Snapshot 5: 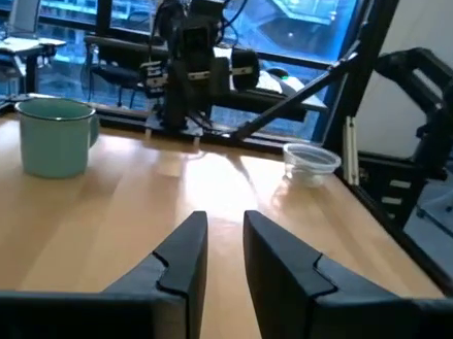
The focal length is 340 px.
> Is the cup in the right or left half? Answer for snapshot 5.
left
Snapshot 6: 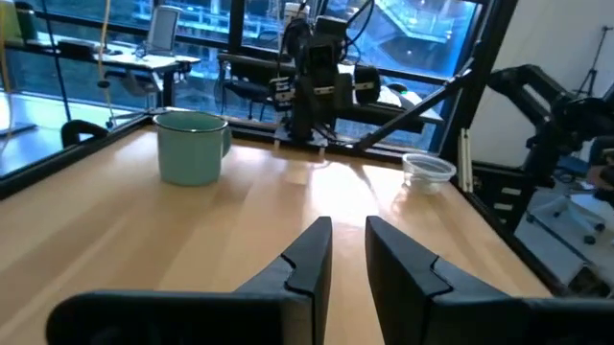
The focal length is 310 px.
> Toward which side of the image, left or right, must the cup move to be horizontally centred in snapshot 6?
right
